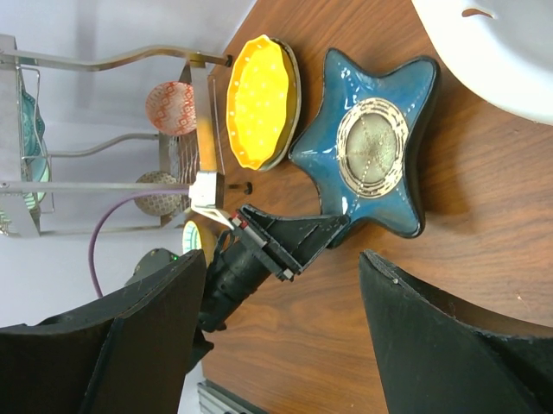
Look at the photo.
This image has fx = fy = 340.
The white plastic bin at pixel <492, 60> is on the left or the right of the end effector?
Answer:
right
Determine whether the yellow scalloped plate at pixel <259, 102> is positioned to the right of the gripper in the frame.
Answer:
no
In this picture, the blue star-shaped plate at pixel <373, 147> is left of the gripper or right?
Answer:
right
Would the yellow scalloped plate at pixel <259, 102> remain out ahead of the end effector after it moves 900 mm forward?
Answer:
no
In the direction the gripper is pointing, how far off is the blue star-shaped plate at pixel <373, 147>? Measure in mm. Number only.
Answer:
179
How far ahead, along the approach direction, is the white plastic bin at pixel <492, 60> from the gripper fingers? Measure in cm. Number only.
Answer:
4.8
